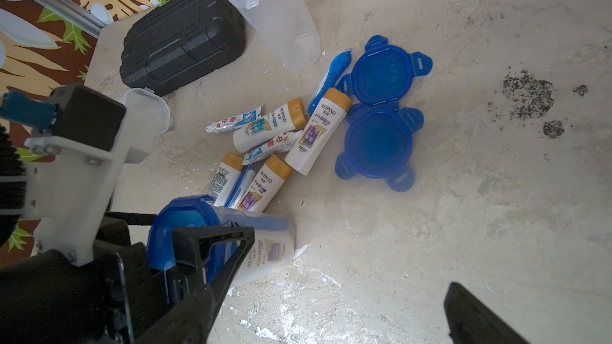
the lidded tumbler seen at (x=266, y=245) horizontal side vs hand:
left
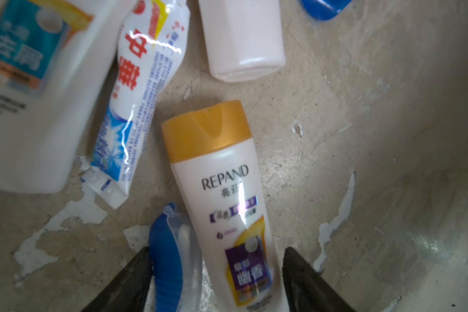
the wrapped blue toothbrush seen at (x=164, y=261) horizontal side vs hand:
left
